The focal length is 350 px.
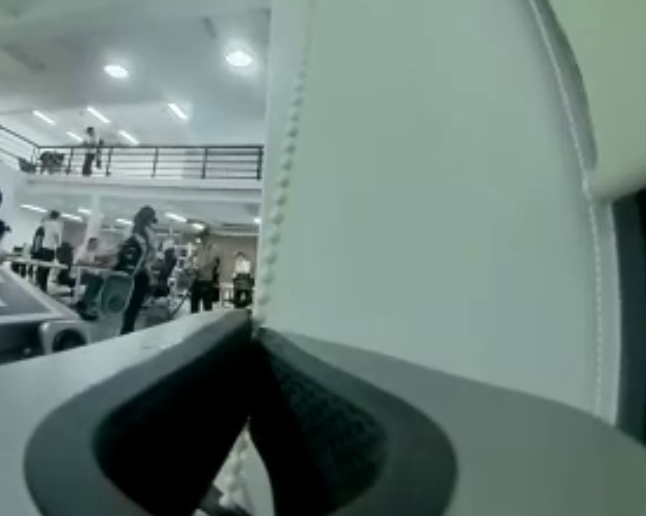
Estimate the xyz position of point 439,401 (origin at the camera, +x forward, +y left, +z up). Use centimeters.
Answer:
(8.1, -2.6, -3.2)

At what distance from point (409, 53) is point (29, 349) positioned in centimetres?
31.2

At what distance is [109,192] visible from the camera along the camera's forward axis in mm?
3942

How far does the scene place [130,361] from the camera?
0.08 metres

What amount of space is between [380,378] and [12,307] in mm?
177

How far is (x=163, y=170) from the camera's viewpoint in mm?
4038

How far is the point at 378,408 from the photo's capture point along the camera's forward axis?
0.08 m

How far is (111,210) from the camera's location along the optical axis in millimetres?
4070

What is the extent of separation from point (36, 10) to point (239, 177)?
115.19 inches

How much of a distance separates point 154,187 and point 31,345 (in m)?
4.43

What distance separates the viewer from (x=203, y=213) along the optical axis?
4280 mm

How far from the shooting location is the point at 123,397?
0.07 meters

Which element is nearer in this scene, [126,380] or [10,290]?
[126,380]

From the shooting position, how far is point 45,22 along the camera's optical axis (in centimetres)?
134.9

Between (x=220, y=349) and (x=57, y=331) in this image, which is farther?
(x=57, y=331)

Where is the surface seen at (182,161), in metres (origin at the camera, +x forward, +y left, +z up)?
(4.015, 1.708, 1.133)

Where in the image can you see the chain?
(288, 130)

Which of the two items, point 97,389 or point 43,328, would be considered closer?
point 97,389
